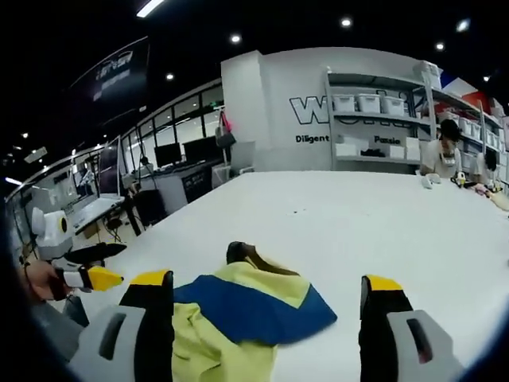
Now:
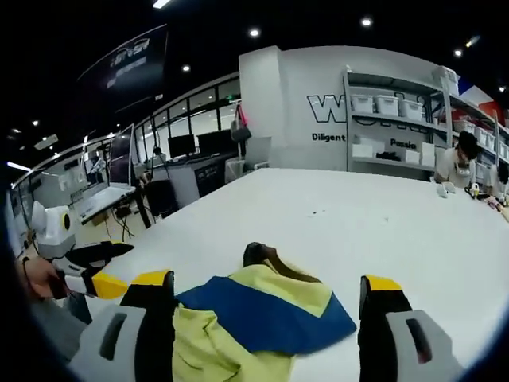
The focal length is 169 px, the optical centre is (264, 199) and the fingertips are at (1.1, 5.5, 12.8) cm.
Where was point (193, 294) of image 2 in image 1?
[181, 291]
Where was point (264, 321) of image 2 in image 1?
[244, 311]
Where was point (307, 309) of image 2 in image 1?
[286, 301]
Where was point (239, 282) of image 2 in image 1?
[221, 278]
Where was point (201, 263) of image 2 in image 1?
[188, 264]
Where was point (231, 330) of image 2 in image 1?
[214, 321]
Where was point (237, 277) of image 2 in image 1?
[220, 274]
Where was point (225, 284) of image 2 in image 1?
[210, 281]
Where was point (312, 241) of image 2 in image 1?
[293, 238]
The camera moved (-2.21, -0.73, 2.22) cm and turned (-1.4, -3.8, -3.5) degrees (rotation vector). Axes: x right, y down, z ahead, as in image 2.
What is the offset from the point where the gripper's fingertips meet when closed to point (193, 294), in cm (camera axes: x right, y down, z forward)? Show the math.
Same point in image 1: (181, 291)
Lens distortion: too large to triangulate
Depth: about 20.1 cm
Right of the camera: about -10.3 cm
Down from the camera: about 13.7 cm
Offset = (right, down, depth) - fingertips = (-10.3, 13.7, 20.1) - (1.1, 5.5, 12.8) = (-11.4, 8.2, 7.3) cm
Between the fingers? no
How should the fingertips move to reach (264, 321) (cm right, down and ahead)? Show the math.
Same point in image 1: (244, 311)
Lens distortion: too large to triangulate
Depth: about 16.1 cm
Right of the camera: about 0.0 cm
Down from the camera: about 14.3 cm
Offset = (right, down, depth) - fingertips = (0.0, 14.3, 16.1) - (1.1, 5.5, 12.8) = (-1.1, 8.8, 3.3) cm
Between the fingers? no
